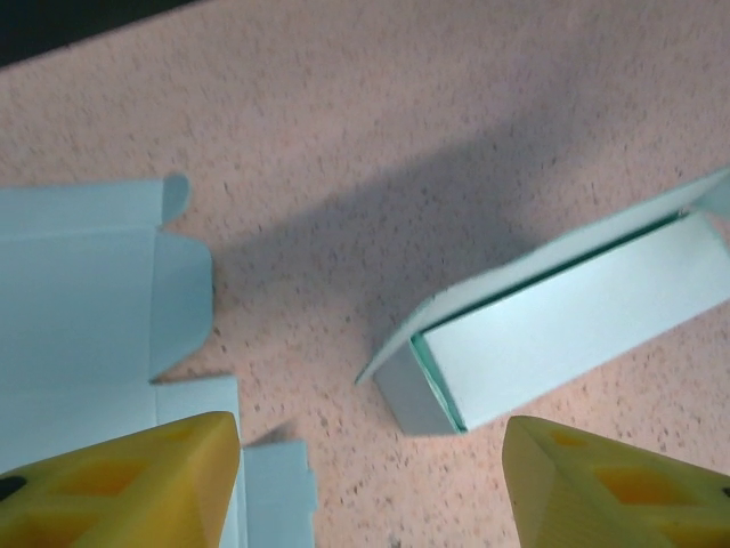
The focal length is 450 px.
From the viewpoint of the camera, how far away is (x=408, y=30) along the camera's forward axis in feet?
1.258

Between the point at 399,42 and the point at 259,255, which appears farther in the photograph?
the point at 399,42

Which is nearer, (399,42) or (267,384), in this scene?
(267,384)

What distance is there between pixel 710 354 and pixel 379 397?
0.221 metres

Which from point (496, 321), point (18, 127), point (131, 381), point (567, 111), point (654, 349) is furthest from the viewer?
point (567, 111)

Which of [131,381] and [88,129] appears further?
[88,129]

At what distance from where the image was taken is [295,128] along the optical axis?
33.3 cm

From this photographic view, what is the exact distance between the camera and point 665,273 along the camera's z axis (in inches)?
7.42

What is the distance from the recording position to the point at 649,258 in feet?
0.623

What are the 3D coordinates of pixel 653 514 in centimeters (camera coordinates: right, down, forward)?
(3.7, 3.1, 5.7)

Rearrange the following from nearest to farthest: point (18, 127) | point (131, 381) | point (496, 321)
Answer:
point (496, 321)
point (131, 381)
point (18, 127)

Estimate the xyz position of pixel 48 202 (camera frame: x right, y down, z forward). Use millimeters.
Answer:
(-210, -47, 291)

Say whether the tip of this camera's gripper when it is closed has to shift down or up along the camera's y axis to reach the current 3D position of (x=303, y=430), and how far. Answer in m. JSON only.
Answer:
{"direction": "down", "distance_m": 0.055}

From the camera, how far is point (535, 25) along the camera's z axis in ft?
1.310

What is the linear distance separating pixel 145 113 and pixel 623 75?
0.396 meters

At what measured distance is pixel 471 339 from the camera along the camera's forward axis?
17.2 centimetres

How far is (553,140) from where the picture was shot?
0.349 metres

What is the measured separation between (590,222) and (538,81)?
5.34 inches

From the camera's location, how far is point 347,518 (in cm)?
23.5

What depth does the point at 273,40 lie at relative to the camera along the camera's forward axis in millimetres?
366

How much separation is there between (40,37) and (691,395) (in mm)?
523

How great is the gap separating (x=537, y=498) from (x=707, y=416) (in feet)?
0.894

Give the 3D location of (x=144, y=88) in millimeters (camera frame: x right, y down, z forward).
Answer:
(-168, -141, 336)

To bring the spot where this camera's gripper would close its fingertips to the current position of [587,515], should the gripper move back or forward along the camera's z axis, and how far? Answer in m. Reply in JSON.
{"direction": "back", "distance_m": 0.034}

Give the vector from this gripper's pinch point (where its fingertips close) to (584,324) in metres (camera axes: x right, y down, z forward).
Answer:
(0.087, -0.014, 0.085)

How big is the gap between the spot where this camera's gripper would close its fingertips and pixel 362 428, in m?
0.170

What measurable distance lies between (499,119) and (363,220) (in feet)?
0.479
